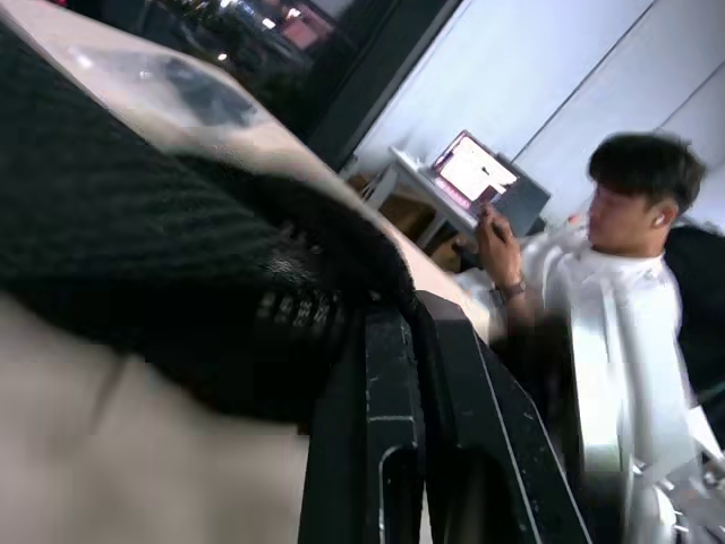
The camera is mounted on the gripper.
Prompt: Checking: how far is the surface at [581, 283] from the seated person at [617, 261] (metres)?
Response: 0.088

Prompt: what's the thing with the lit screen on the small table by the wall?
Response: It's an open laptop.

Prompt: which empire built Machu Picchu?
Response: The Inca Empire built Machu Picchu in the 15th century.

Prompt: Give me the range from the camera to the surface at [649, 297]. I need it in metres.
Response: 0.841

Prompt: In three-dimensional space, how far apart are the surface at [238, 99] and the surface at [649, 297] (metres)?
Response: 0.805

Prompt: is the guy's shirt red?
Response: No, it's white.

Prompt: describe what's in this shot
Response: A tilted, partly blurred indoor view with black gripper jaws and a dark ribbed object in front, a dark-haired man in white on the right, and a dark window and pale wall behind.

